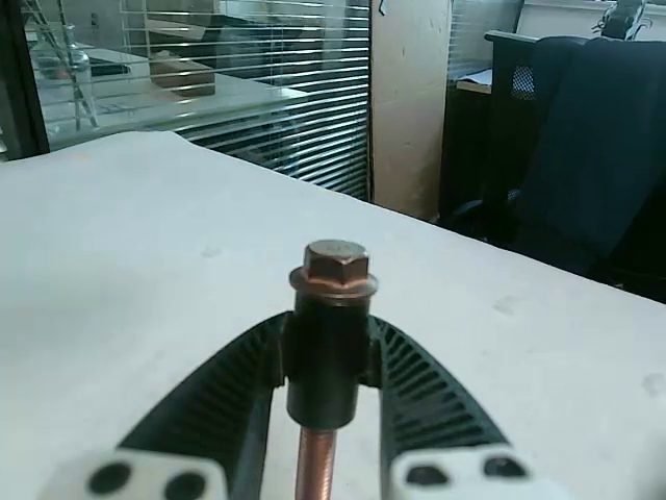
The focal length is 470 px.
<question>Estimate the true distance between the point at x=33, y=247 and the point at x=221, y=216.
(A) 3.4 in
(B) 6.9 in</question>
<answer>(B) 6.9 in</answer>
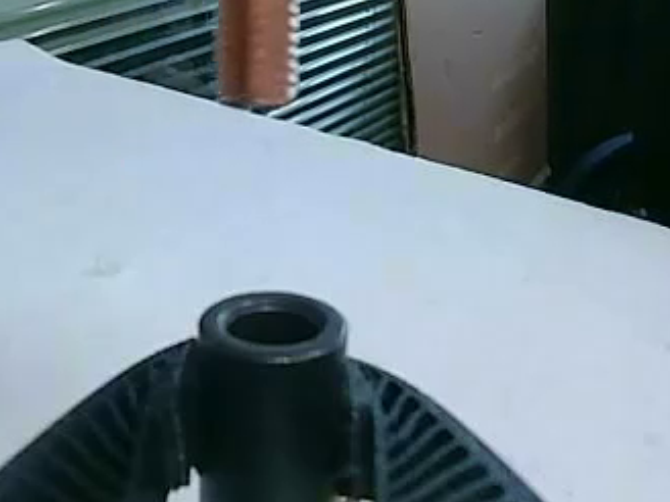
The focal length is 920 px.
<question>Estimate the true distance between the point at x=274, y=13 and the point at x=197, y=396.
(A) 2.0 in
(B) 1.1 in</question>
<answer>(A) 2.0 in</answer>
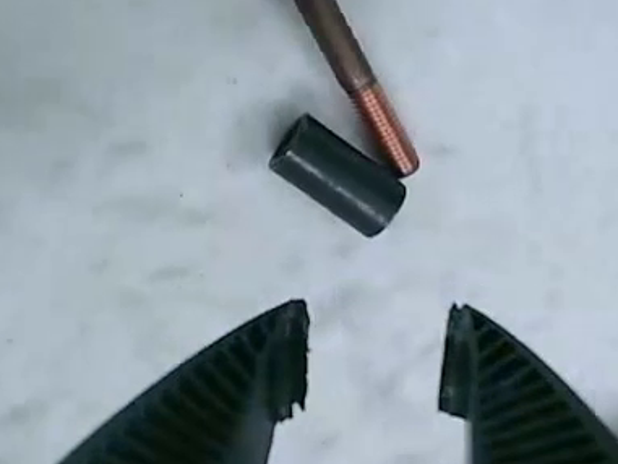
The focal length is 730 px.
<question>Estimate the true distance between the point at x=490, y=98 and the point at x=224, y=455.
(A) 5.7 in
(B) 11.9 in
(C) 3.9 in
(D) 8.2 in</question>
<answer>(A) 5.7 in</answer>
